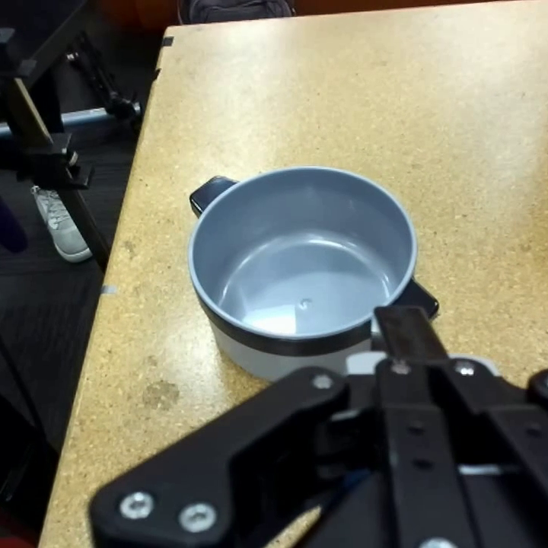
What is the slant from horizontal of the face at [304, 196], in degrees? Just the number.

84

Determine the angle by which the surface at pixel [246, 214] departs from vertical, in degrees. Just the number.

4

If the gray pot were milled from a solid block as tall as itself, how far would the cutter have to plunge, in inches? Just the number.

2

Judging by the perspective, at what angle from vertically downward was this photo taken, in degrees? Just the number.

40

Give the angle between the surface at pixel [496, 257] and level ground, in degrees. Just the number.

0

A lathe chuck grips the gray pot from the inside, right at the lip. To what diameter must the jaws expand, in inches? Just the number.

5

